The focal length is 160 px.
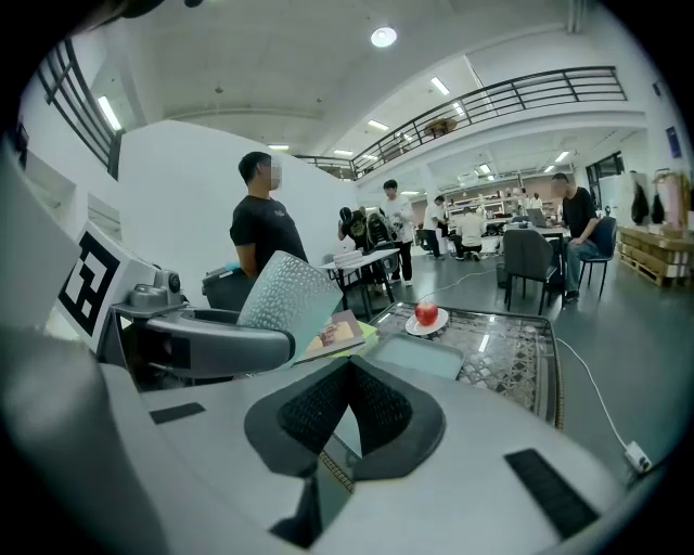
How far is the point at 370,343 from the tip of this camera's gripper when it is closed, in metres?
0.38

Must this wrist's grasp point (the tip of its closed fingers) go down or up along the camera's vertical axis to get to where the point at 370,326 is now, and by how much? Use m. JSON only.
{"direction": "down", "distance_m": 0.094}

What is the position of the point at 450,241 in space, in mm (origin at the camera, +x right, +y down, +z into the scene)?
(2397, -834, 3461)

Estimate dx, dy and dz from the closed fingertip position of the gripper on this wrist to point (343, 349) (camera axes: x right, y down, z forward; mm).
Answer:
(-7, 132, 288)

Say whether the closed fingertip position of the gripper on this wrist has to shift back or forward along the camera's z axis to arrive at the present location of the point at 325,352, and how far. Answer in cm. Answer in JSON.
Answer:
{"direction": "forward", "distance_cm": 27.8}

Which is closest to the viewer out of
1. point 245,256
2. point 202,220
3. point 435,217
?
point 245,256

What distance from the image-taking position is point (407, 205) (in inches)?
86.69

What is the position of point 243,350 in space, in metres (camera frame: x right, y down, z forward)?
(-0.065, 0.046, 0.086)

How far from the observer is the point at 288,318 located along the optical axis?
12.3 centimetres

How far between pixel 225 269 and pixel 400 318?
1547 mm

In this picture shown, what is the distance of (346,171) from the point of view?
15.493 ft

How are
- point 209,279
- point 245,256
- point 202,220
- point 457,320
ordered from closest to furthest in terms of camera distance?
point 457,320, point 245,256, point 209,279, point 202,220

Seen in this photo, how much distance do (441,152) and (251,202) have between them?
4.12m

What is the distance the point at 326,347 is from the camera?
1.261ft

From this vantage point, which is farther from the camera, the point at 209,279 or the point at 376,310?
the point at 376,310

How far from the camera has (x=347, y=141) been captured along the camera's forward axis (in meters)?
4.47

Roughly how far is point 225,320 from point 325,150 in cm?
621.5

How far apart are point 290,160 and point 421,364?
9.608 ft

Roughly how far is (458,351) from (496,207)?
4.30m

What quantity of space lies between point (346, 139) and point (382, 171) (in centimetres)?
185.4

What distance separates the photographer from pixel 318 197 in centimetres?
256.6

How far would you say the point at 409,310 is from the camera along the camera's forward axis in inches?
25.65

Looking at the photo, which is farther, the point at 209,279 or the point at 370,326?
the point at 209,279

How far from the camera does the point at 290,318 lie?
124mm

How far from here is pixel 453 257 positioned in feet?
10.79

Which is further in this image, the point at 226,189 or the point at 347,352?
the point at 226,189

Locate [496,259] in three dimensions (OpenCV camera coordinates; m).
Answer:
(2.715, -0.313, 2.418)
